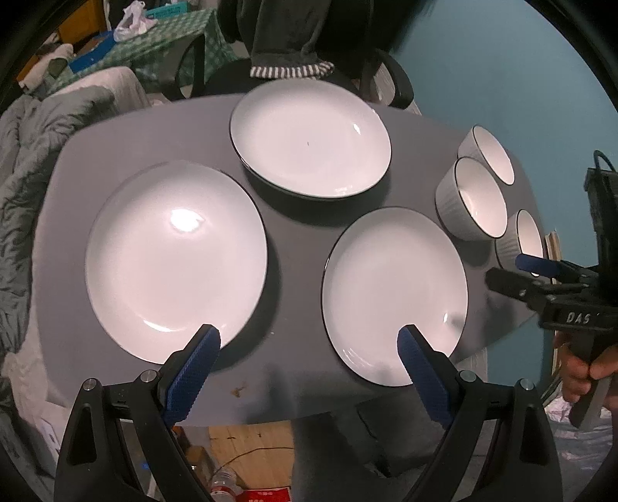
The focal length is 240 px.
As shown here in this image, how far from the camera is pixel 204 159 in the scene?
8.22 inches

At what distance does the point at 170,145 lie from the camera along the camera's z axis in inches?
8.00

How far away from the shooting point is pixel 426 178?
261 mm

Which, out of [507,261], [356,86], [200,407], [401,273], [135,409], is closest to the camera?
[135,409]

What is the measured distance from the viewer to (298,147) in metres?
0.21

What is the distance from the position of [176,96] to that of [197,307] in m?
0.45

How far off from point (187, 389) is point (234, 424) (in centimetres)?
14.1

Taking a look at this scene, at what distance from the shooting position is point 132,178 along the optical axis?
173 mm

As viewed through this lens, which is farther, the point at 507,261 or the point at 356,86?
the point at 356,86

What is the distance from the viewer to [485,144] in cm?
27.8

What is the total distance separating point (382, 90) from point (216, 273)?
1.14 m

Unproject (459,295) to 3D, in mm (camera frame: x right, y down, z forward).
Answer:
(163, 38, 215)

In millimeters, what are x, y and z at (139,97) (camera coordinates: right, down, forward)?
(-707, -679, 626)

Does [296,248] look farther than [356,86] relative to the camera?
No

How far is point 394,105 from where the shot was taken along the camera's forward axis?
431mm

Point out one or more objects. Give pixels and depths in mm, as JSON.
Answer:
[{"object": "table", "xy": [294, 239], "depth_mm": 211}]

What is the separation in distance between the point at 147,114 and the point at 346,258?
0.30 m

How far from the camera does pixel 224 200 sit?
0.631 ft
